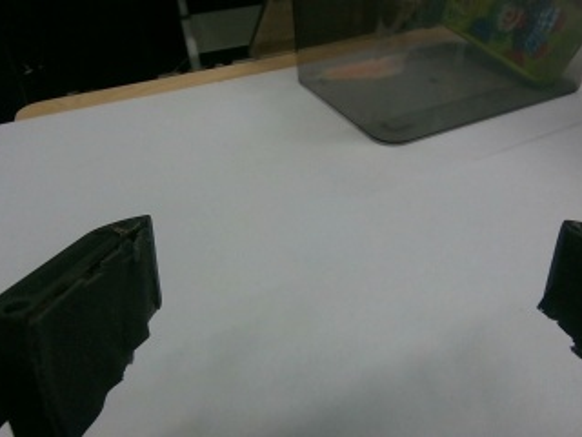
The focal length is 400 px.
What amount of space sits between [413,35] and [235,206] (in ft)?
0.503

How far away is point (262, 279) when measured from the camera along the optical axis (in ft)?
0.663

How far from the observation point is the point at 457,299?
0.601ft

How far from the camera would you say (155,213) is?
0.249 metres

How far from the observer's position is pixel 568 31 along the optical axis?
29.3cm

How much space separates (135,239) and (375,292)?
0.449 ft

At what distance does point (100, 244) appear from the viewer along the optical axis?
7.4cm

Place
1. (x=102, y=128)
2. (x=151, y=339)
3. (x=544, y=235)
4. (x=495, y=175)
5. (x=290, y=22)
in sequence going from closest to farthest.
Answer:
(x=151, y=339), (x=544, y=235), (x=495, y=175), (x=102, y=128), (x=290, y=22)

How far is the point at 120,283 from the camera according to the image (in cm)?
7.3

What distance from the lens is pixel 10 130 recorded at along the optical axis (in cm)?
35.0

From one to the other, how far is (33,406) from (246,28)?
1.830 metres

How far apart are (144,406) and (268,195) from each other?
5.46 inches

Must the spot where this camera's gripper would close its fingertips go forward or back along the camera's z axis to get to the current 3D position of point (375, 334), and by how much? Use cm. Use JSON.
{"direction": "forward", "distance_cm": 6.0}

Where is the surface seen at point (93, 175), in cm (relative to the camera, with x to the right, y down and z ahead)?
(-13.9, -3.0, 28.7)

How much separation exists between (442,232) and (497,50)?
0.502 feet

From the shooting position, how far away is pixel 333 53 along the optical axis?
12.27 inches

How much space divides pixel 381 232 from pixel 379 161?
74mm

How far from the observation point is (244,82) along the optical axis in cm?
40.1

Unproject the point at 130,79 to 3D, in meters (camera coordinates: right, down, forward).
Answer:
(-0.633, -0.550, 1.595)

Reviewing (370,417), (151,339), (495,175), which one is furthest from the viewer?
(495,175)

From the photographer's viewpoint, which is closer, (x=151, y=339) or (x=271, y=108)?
(x=151, y=339)

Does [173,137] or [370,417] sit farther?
[173,137]

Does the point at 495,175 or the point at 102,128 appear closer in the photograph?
the point at 495,175

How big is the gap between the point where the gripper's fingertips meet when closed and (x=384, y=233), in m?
0.115

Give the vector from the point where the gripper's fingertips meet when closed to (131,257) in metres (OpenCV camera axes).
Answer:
(-0.047, 0.000, -0.036)

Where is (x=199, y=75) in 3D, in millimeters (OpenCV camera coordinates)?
(-98, -154, 431)

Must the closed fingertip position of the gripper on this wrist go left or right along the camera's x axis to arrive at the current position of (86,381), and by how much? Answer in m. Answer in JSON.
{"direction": "left", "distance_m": 0.049}
